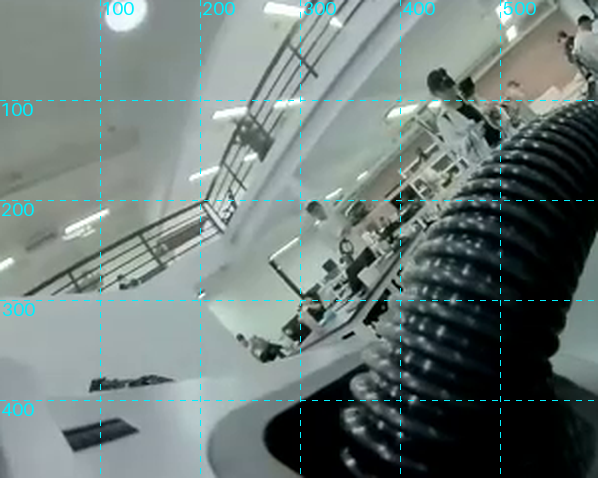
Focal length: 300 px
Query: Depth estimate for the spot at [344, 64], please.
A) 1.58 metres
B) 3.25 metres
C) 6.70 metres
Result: B
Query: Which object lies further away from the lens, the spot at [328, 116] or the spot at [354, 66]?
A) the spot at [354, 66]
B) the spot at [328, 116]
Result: B
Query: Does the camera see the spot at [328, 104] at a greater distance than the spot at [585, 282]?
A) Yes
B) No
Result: A
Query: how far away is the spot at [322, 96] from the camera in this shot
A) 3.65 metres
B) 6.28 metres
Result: A
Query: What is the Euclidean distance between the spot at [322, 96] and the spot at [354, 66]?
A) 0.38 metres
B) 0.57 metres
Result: B
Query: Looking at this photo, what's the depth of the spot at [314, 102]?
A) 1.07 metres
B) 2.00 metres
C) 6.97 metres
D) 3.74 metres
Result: D
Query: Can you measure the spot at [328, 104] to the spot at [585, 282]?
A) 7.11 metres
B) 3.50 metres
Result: B
